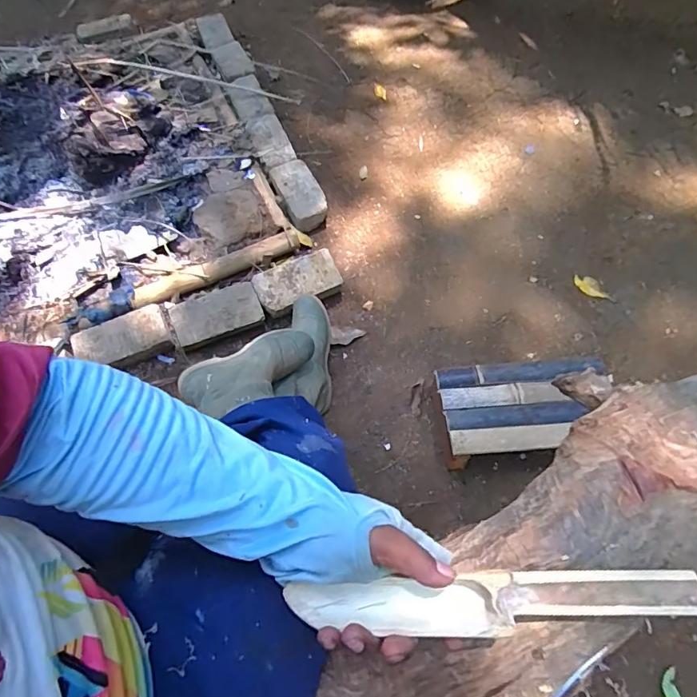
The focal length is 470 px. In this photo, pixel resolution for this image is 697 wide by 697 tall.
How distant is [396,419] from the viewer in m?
1.084

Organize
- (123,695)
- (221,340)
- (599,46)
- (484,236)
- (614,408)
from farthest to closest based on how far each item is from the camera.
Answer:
(599,46) → (484,236) → (221,340) → (614,408) → (123,695)

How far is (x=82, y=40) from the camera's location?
73.42 inches

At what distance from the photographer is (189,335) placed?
1.102 m

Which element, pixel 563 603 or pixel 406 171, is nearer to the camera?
pixel 563 603

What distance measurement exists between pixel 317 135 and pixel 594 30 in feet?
3.680

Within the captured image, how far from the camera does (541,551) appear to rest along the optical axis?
1.275 ft

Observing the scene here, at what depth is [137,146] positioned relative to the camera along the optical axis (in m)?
1.386

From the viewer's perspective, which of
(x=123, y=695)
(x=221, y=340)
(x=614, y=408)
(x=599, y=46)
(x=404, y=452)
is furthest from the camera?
(x=599, y=46)

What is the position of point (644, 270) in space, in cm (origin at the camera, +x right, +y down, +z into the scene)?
(77.1, -20.9, 127.4)

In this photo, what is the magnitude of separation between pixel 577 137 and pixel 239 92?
3.618 feet

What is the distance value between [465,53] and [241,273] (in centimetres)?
123.6

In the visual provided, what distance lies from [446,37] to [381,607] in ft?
6.506

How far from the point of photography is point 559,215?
1.362m

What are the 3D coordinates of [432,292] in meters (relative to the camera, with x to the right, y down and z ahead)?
(0.218, -0.152, 1.247)

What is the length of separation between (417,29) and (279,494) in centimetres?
202.0

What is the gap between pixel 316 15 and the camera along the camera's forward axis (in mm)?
1923

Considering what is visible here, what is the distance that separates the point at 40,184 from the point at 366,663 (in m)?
1.637

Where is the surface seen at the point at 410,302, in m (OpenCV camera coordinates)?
(0.157, -0.122, 1.225)

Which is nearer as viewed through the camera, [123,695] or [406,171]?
[123,695]

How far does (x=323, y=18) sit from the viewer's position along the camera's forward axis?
1908 mm

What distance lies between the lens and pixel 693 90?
5.340ft

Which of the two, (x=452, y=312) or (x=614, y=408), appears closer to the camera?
(x=614, y=408)
